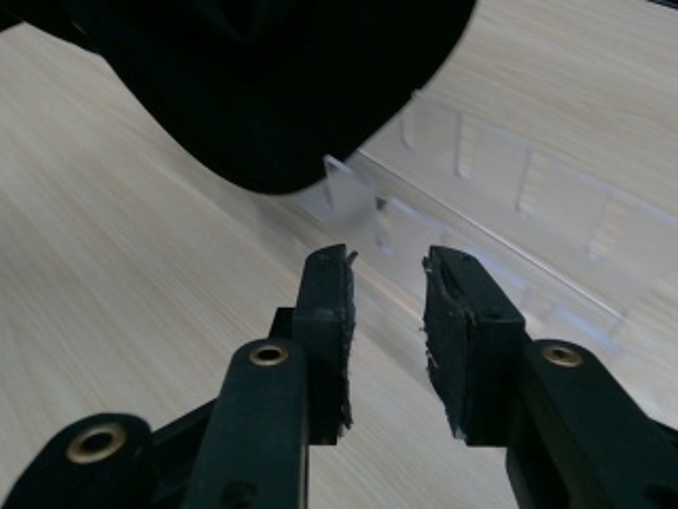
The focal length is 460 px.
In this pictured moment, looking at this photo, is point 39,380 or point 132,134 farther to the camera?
point 132,134

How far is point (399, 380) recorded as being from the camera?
218 millimetres

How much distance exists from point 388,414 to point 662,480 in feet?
0.555

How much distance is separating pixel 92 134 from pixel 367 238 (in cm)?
22.6

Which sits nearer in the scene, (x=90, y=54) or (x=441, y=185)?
(x=441, y=185)

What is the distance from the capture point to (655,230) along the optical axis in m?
0.186

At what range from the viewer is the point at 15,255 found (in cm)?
27.2

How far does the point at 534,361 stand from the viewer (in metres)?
0.069

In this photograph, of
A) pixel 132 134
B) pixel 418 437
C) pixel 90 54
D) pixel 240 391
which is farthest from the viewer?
pixel 90 54

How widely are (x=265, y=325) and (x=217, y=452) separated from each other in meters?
0.187

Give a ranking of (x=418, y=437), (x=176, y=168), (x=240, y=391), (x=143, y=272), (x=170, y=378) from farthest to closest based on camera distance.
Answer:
(x=176, y=168), (x=143, y=272), (x=170, y=378), (x=418, y=437), (x=240, y=391)

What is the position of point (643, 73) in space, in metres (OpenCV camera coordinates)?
(0.232, -0.138, 0.344)

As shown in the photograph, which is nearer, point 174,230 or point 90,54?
point 174,230

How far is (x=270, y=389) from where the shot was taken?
0.211 feet

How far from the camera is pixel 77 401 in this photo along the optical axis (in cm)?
22.0

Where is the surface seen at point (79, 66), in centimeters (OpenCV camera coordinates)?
(-21.5, -15.6, 38.3)

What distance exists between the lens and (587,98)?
0.329 m

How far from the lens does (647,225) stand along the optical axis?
188 millimetres

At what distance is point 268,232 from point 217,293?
47 millimetres

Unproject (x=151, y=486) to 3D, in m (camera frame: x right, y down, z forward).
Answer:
(-0.024, 0.030, 0.060)

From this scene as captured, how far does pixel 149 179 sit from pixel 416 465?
236 mm

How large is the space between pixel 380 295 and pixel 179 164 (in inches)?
6.53

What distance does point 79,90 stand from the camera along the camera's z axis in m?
0.365
